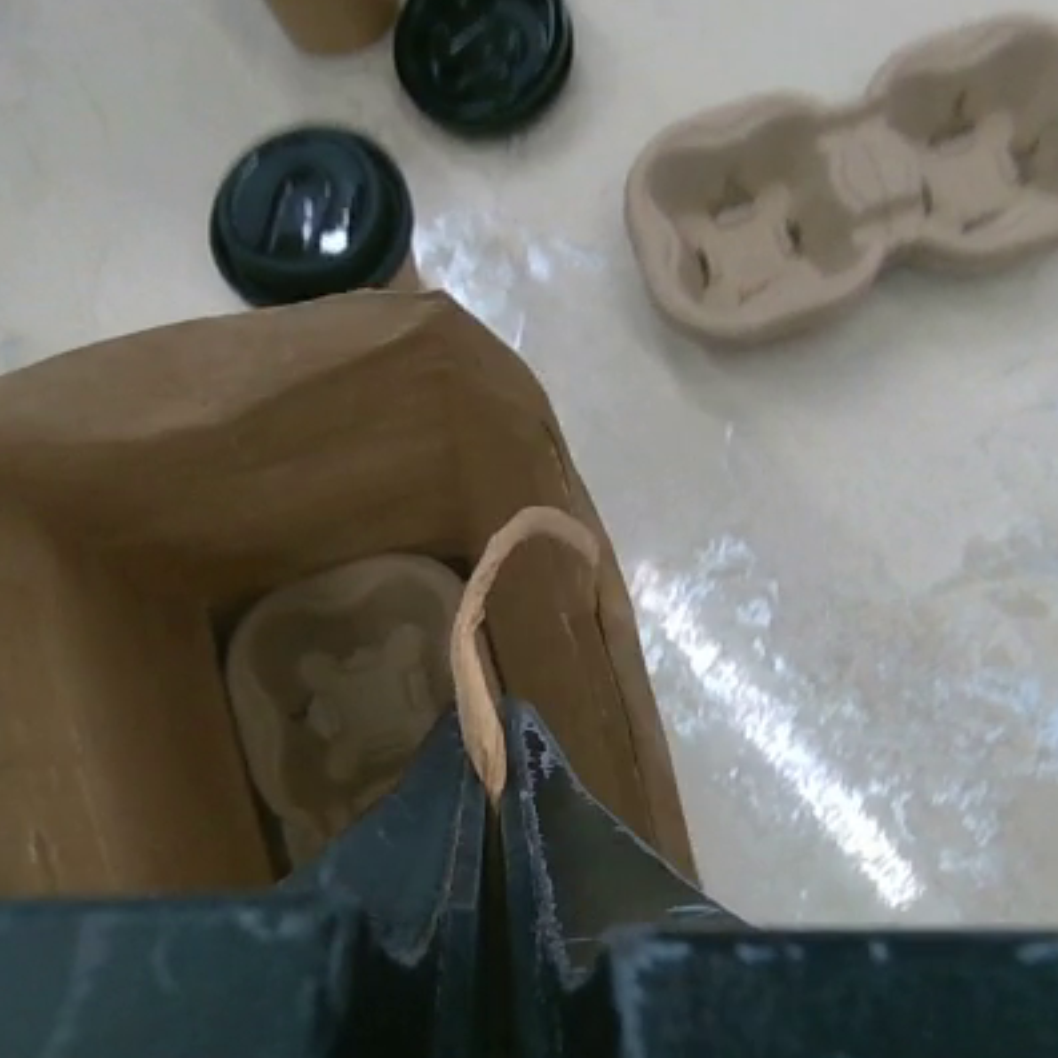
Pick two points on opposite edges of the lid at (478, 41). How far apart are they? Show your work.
Physical span ≈ 9.0 cm
Endpoints: (395, 41), (571, 41)
Apparent span = 571 − 395 = 176 px
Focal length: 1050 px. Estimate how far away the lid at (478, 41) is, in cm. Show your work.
Depth = focal length × physical span ÷ apparent span = 1050 × 9.0 ÷ 176 = 53.7 cm
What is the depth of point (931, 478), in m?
0.49
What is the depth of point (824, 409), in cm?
50.2
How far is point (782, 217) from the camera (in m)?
0.50
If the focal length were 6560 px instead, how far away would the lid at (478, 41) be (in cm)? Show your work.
Depth = focal length × physical span ÷ apparent span = 6560 × 9.0 ÷ 176 = 335.5 cm
